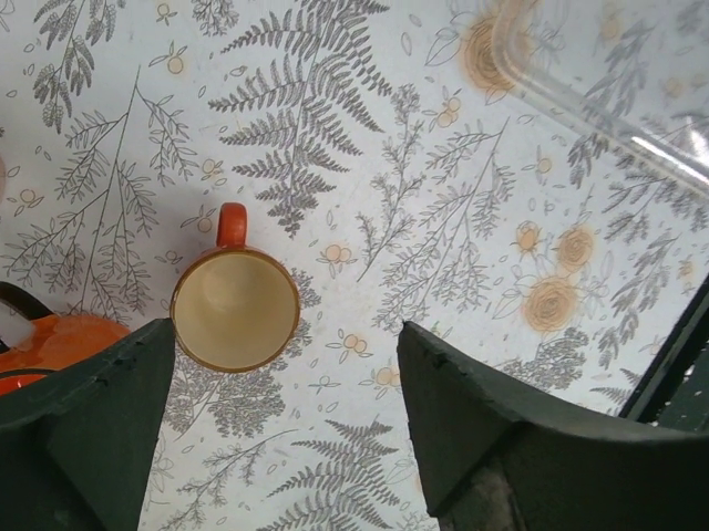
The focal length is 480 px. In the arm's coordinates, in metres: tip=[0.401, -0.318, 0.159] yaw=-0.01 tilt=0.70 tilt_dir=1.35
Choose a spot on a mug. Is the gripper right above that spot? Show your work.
Mug: pixel (234, 301)
Where the gripper would land: (253, 272)
Error right in the image ≈ -0.009 m
Error up in the image ≈ -0.015 m
Image right, in the arm's axes = (cos(yaw), sin(yaw)) = (cos(-0.01), sin(-0.01)) = (1.000, -0.010)
Image up, in the arm's axes = (-sin(yaw), cos(yaw)) = (0.010, 1.000)
Move = error right · image right + error up · image up = -0.009 · (1.000, -0.010) + (-0.015) · (0.010, 1.000) = (-0.009, -0.015) m
New position = tip + move = (0.401, -0.318) + (-0.009, -0.015) = (0.392, -0.333) m
Length of the move = √((-0.009)² + (-0.015)²) = 0.017 m
Lined up (within 0.02 m)? 0.017 < 0.02, so yes
